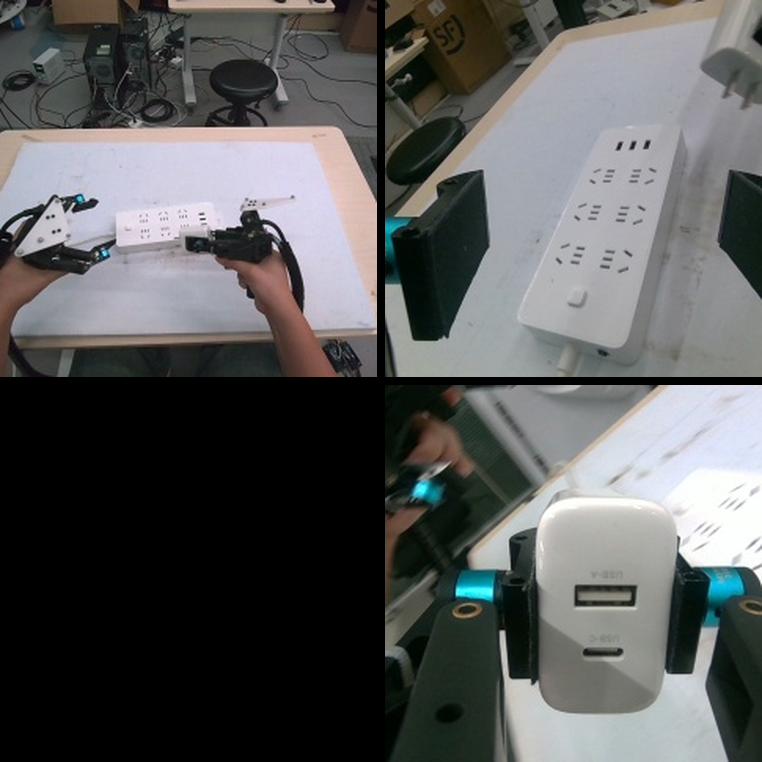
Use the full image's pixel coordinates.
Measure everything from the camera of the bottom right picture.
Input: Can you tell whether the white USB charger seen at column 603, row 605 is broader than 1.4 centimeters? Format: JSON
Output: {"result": true}
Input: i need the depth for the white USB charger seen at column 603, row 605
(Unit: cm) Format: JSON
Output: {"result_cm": 8.9}
